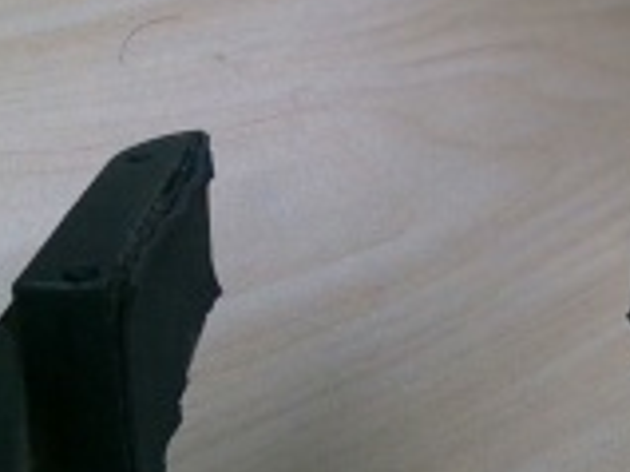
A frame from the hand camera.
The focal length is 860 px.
Prompt: Tell me the distance between the camera and the surface at (350,61).
Response: Depth: 16.2cm.

Prompt: At what distance from the camera does the surface at (410,370) appear?
Response: Roughly 13.7cm from the viewpoint.

Prompt: Need depth of the surface at (437,101) from the camera.
Response: Roughly 16.0cm.

Prompt: What distance separates the surface at (93,267) from the camera?
Response: Somewhere near 7.1cm.

Prompt: distance camera the surface at (620,358)
Response: 14.2cm from the camera.

Prompt: How far is the surface at (406,29) from me, looking through this camera?
Response: It's roughly 16.6cm from the lens.

Prompt: Under 36cm from the camera, the surface at (588,120)? Return a boolean.
Response: True

